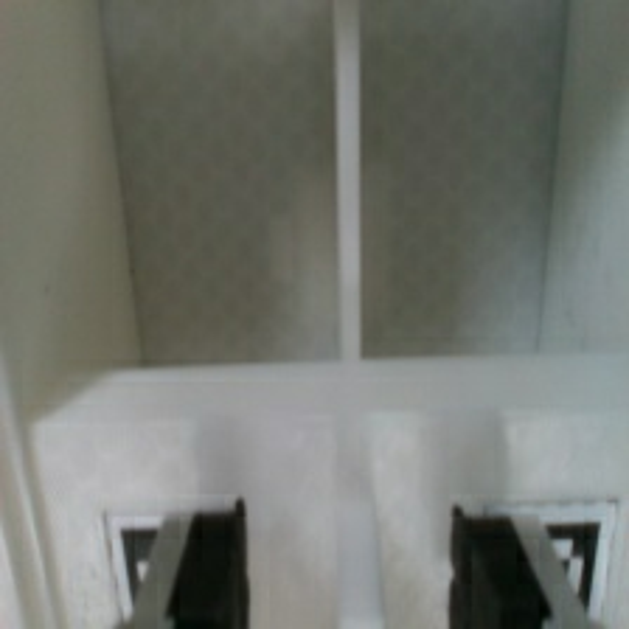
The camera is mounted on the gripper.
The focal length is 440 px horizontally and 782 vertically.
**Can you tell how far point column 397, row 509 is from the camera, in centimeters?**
7.8

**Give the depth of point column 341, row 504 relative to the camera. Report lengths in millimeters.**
78

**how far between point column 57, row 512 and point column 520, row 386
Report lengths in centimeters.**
8.7

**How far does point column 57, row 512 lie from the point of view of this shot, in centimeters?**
8.0

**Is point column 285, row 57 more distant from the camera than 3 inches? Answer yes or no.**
Yes

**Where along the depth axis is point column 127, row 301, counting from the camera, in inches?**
5.2

